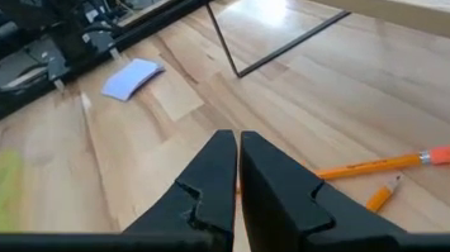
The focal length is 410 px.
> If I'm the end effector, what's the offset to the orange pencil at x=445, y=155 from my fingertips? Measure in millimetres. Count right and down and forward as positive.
[+151, +88, +142]
